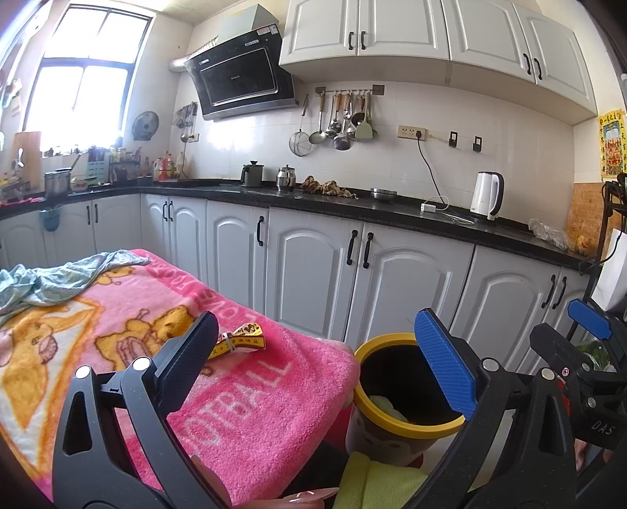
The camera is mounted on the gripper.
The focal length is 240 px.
Distance of the white kettle seen at (485, 196) relative to the yellow-rimmed trash bin seen at (376, 340)? Measure in centimetres. Reply in plain English. Answer: The actual distance between the yellow-rimmed trash bin seen at (376, 340) and the white kettle seen at (485, 196) is close to 89.6 centimeters.
checking depth order, the small yellow-and-white wrapper seen at (239, 340) or the white kettle seen at (485, 196) nearer the camera? Reply in plain English. Answer: Between the small yellow-and-white wrapper seen at (239, 340) and the white kettle seen at (485, 196), the one more in the foreground is the small yellow-and-white wrapper.
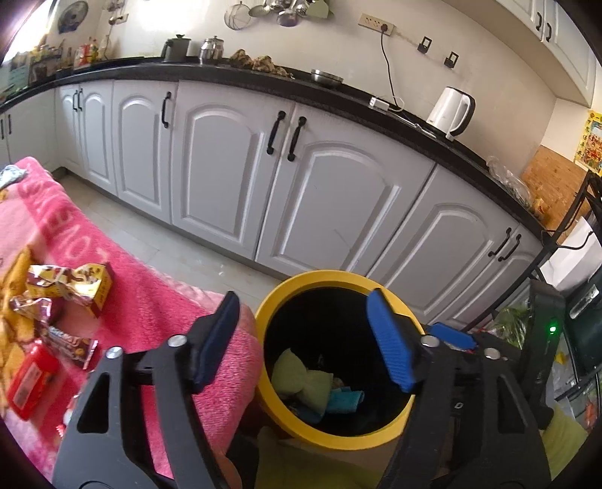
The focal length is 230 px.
Distance of the white kettle seen at (450, 111) relative to the blue cloth seen at (344, 400)? Measure in centimetres. Reply in plain English. Answer: The actual distance between the blue cloth seen at (344, 400) and the white kettle seen at (450, 111) is close to 101.2 centimeters.
checking depth order, the sponge seen at (301, 380) or the spot at pixel (249, 132) nearer the camera? Reply in plain English. Answer: Between the sponge seen at (301, 380) and the spot at pixel (249, 132), the one more in the foreground is the sponge seen at (301, 380).
